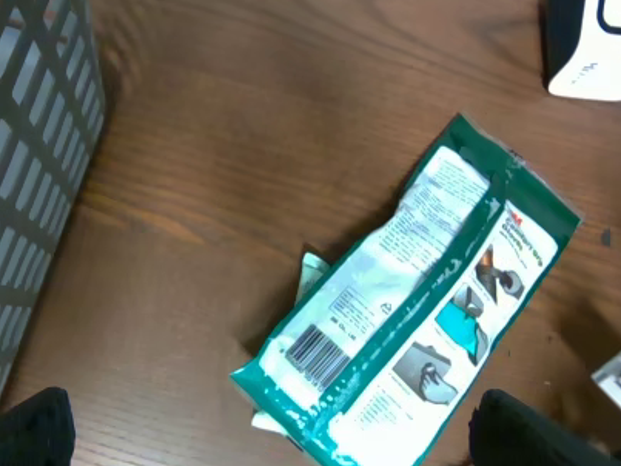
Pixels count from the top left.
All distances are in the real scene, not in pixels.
> Tell me the distance between the spot at 39,47 and the spot at 493,327. Round it.
That's roughly 0.34 m.
> How much distance separates the camera from the spot at 493,327? Round it.
Approximately 0.38 m.
> In terms of depth, which comes first from the camera: the spot at 470,226 or the spot at 39,47?
It looks like the spot at 39,47 is nearer.
> Is the spot at 583,437 more distant from the camera than 0.55 m? True or false?
False.
> Along the viewing direction, how far away is the spot at 156,323? Round it.
The depth is 0.37 m.
> What's the camera's distance to the spot at 604,384? Round it.
0.34 m from the camera.
> Determine whether the spot at 594,77 is located at a distance greater than 0.8 m from the camera. True or false?
False.
